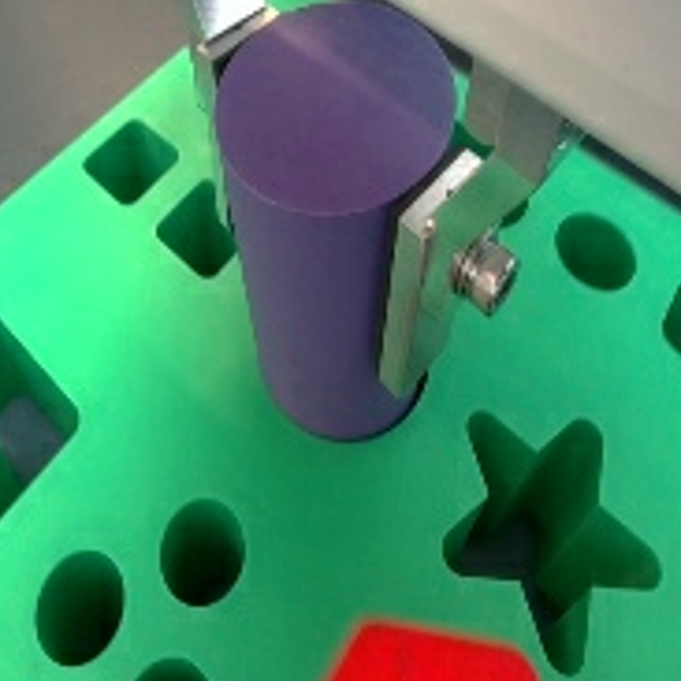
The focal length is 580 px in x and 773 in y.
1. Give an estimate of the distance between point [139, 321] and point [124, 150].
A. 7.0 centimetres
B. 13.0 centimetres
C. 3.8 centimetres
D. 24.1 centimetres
A
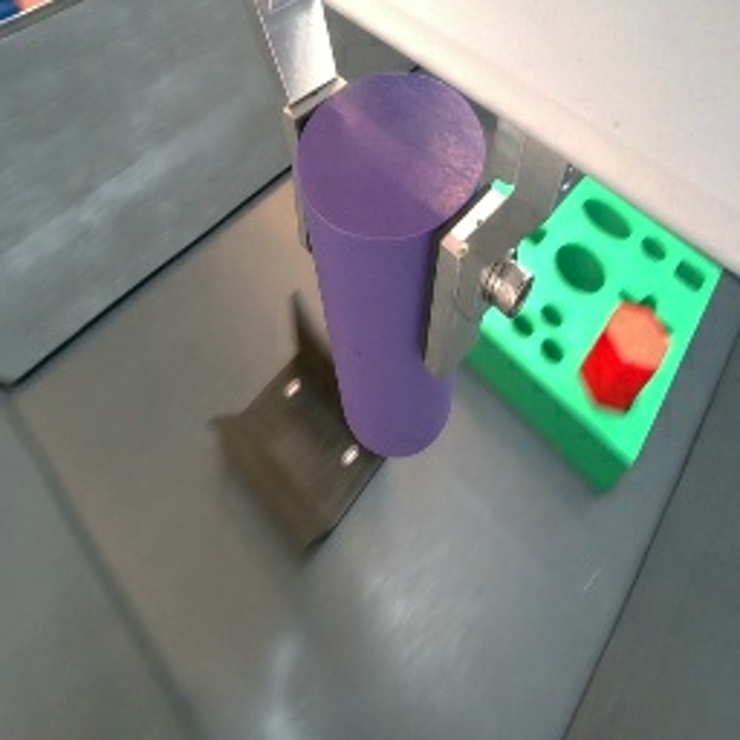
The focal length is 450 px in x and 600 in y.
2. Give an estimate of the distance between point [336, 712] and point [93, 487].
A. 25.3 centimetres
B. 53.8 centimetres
A
